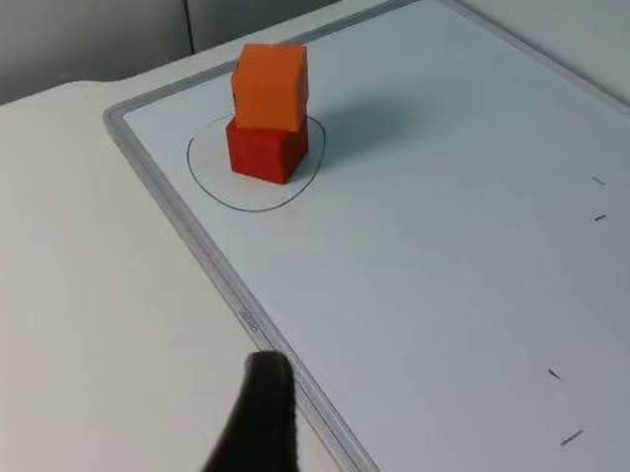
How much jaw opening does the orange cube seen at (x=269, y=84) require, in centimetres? 5.7 centimetres or so.
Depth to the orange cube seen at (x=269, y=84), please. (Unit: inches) The camera is 22.5 inches from the orange cube seen at (x=269, y=84).
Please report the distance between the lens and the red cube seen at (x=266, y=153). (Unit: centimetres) That's 61.2 centimetres.
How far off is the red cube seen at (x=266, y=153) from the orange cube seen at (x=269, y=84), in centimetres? Estimated: 6.4 centimetres.
